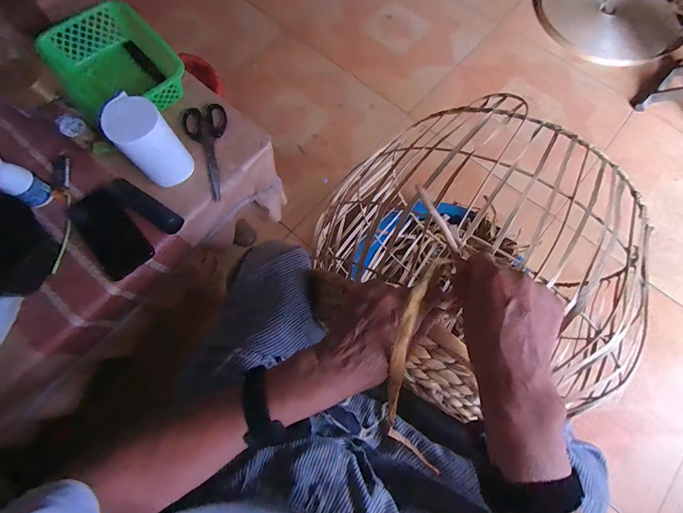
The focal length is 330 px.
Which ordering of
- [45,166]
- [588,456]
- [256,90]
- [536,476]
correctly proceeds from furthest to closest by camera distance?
[256,90] → [45,166] → [588,456] → [536,476]

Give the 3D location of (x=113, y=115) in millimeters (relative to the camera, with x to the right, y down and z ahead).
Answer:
(-326, -201, 465)

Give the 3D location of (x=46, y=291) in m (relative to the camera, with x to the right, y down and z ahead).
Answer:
(-0.458, 0.054, 0.509)

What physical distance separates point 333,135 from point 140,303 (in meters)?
0.82

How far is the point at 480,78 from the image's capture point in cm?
119.5

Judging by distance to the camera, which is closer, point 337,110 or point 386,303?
point 386,303

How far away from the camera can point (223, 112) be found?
61.0 centimetres

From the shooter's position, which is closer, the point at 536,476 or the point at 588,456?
the point at 536,476

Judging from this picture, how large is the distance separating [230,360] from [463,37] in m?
1.36

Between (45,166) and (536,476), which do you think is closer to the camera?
(536,476)

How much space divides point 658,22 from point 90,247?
6.315ft

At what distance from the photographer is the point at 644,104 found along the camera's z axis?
1137mm

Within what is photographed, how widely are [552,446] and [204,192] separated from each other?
574 millimetres

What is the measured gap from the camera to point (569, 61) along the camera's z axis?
117.9cm

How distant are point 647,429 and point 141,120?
135.0 centimetres

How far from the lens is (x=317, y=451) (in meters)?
0.43

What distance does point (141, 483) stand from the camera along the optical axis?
29.2cm

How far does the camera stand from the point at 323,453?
43.4 cm

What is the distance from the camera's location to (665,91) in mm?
1127

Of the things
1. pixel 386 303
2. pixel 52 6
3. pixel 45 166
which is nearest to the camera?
pixel 386 303

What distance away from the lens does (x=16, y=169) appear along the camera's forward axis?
19.72 inches

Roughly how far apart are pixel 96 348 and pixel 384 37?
54.04 inches

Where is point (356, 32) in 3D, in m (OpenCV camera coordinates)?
(0.058, -0.890, 1.288)
